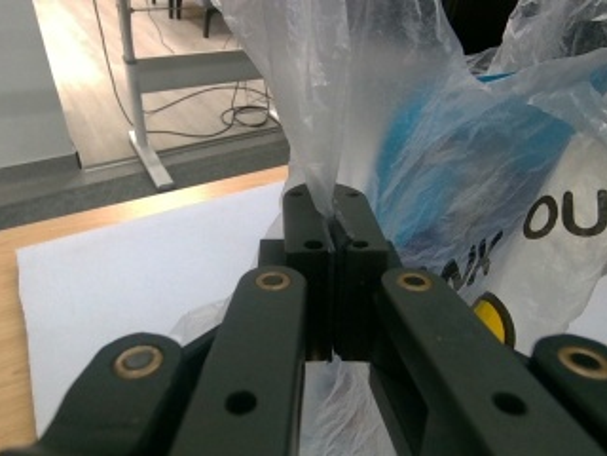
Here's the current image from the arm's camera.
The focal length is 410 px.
What's the camera depth reading for the spot at column 61, row 48?
267.7 centimeters
From the camera, how far is the spot at column 399, row 405?
7.5 centimeters
Is the spot at column 69, row 211 out past 80 centimeters from the camera? (yes/no)
Yes
Judging from the image, how far is the spot at column 120, row 124 from the spot at column 490, row 373?
221.2 centimeters
what is the distance from camera to the spot at column 120, row 124 minus the distance to the spot at column 110, row 246
156.4 centimeters
How far is the spot at column 490, row 373 from me, looking through this camera?
5.6 centimeters
What's the spatial distance between the spot at column 399, row 289 and the spot at column 110, row 246?
41.4 centimeters
